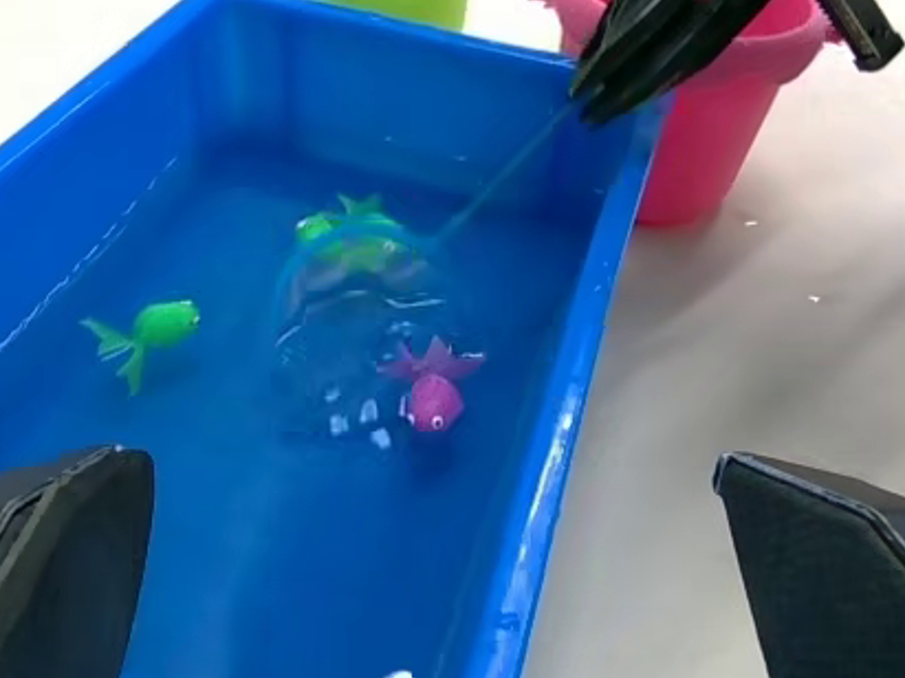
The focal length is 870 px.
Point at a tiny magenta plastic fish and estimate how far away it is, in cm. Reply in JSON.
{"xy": [428, 384], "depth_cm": 27.8}
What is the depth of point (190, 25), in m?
0.333
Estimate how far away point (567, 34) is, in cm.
34.9
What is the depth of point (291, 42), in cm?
35.1
